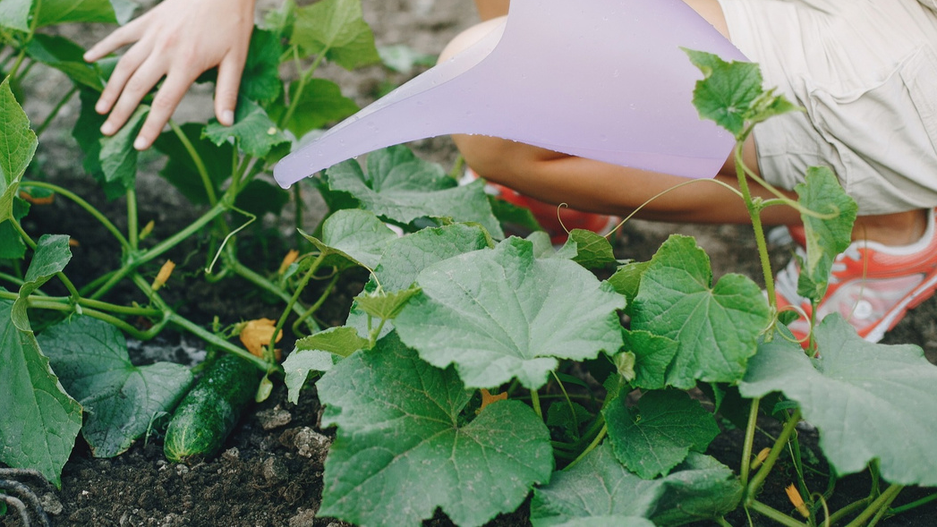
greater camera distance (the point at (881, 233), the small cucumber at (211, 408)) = the point at (881, 233)
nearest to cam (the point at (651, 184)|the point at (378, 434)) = the point at (378, 434)
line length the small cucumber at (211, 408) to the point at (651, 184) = 410 mm
